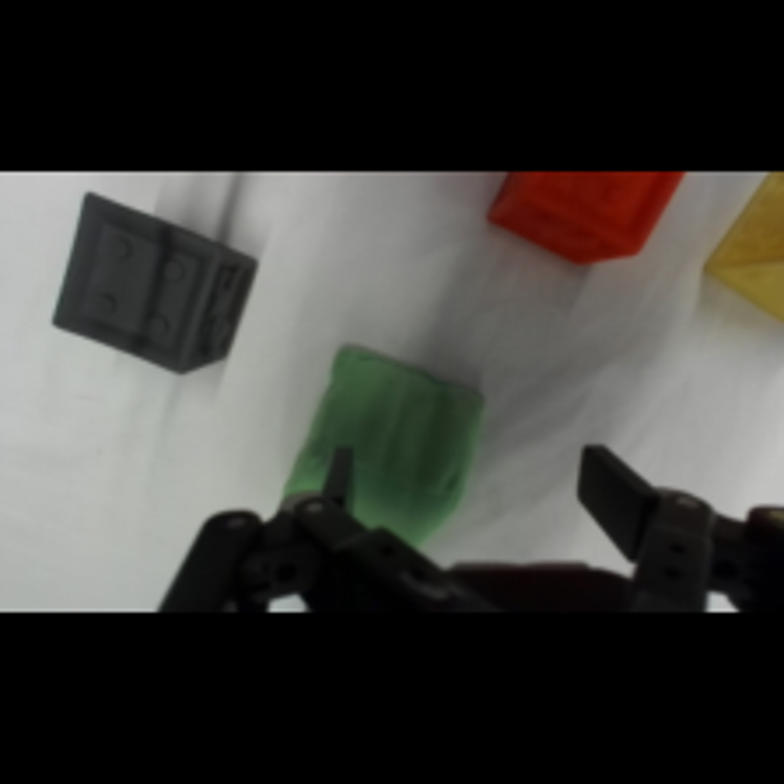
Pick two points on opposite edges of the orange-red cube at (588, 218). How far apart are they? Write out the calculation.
Real size ≈ 7.2 cm
Opposite edges: (488, 218), (656, 218)
Size in the image = 656 - 488 = 168 px
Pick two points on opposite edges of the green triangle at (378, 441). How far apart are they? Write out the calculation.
Real size ≈ 7.5 cm
Opposite edges: (316, 417), (463, 474)
Size in the image = sqrt((463 - 316)^2 + (474 - 417)^2) = 158 px
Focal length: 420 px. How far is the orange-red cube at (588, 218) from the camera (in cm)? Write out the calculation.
Distance from the camera = focal length * real size / size in the image = 420 * 7.2 / 168 = 18.0 cm
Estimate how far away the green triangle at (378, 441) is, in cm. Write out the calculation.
Distance from the camera = focal length * real size / size in the image = 420 * 7.5 / 158 = 19.9 cm
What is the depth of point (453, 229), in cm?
21.4
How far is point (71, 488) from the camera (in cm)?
24.0
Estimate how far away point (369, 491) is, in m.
0.195
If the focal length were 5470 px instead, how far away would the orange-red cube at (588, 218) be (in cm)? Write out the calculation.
Distance from the camera = focal length * real size / size in the image = 5470 * 7.2 / 168 = 234.4 cm
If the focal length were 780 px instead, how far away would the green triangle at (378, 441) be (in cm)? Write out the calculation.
Distance from the camera = focal length * real size / size in the image = 780 * 7.5 / 158 = 37.0 cm
